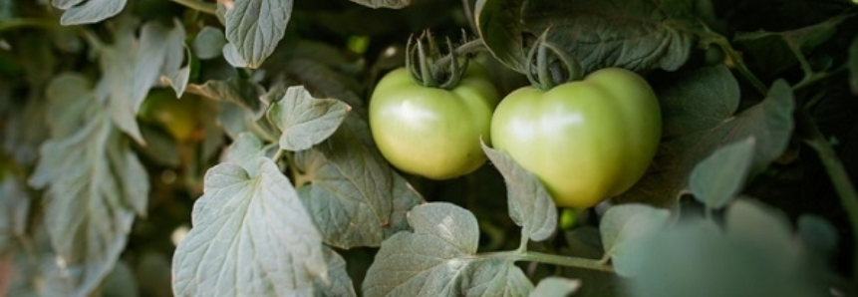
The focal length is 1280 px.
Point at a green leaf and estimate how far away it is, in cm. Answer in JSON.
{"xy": [709, 130], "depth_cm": 57.2}
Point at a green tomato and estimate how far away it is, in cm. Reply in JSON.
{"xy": [581, 134], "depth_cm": 54.2}
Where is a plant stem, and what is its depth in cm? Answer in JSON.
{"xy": [551, 259], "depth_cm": 56.5}
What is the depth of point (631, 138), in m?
0.551
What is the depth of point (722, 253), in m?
0.446
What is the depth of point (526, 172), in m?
0.540
